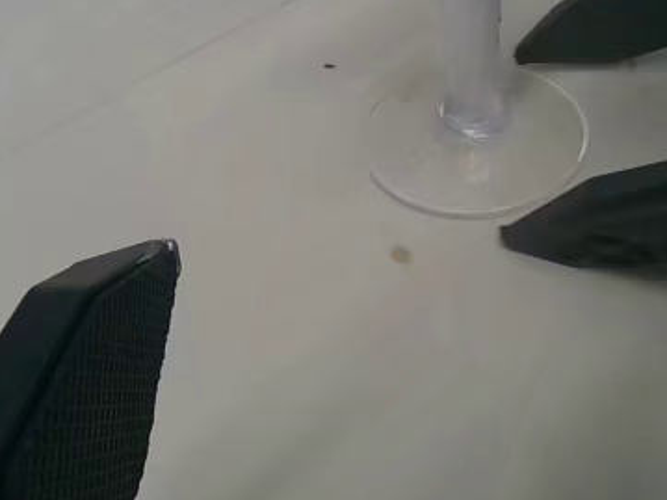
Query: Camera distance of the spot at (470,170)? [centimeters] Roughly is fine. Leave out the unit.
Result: 20
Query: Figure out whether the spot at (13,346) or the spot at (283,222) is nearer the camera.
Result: spot at (13,346)
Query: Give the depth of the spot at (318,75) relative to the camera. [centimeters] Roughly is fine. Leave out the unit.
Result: 24
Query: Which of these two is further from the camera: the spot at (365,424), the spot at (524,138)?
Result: spot at (524,138)
